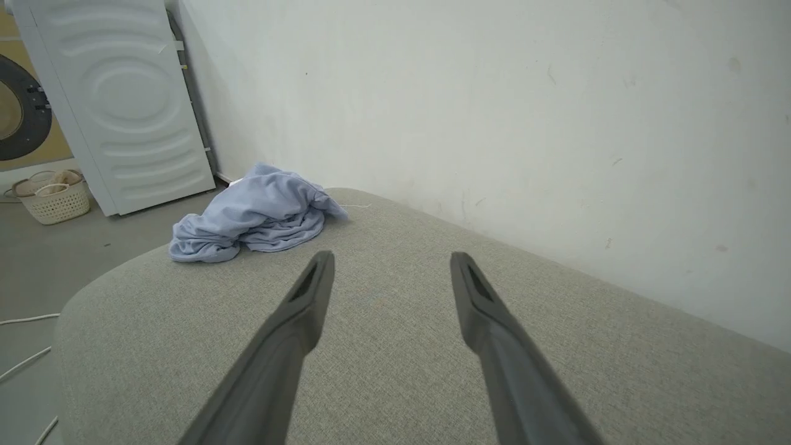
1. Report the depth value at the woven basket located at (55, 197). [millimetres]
1233 mm.
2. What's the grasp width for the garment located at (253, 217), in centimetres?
11.2 cm.
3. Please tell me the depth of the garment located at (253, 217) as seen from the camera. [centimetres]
39.3 cm.
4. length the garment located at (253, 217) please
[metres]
0.216 m.
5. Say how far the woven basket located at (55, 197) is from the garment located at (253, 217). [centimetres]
152.0 cm.
